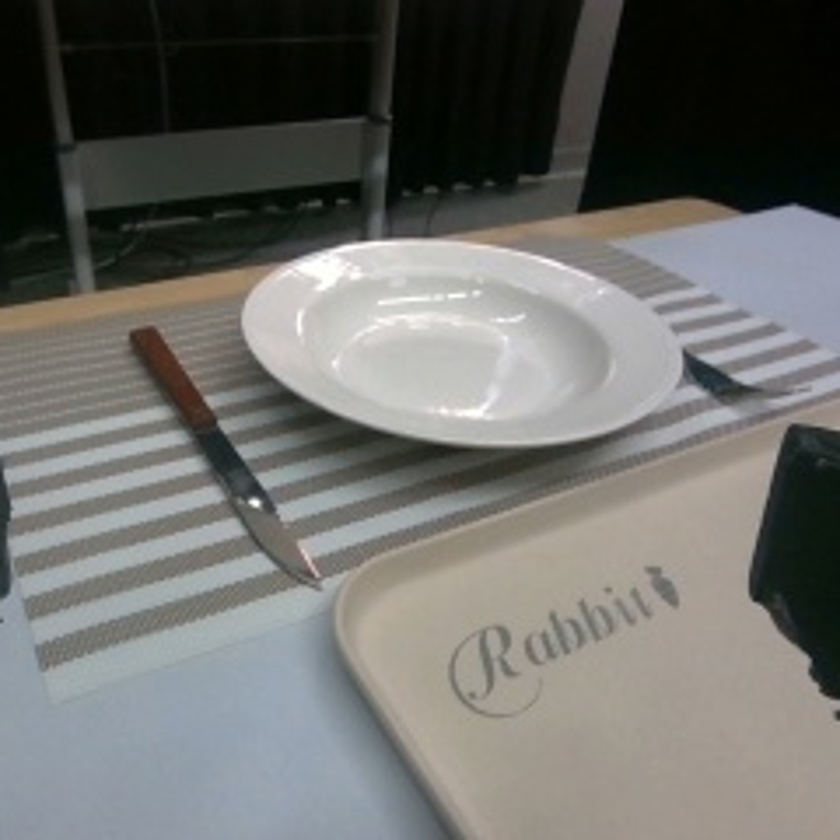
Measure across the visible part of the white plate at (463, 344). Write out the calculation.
Physical span ~ 20.5 cm
Opposite edges: (242, 317), (676, 371)
Span in the image = sqrt((676 - 242)**2 + (371 - 317)**2) = 437 px
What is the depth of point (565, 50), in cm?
243.4
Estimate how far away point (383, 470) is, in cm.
33.4
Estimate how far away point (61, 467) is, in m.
0.330
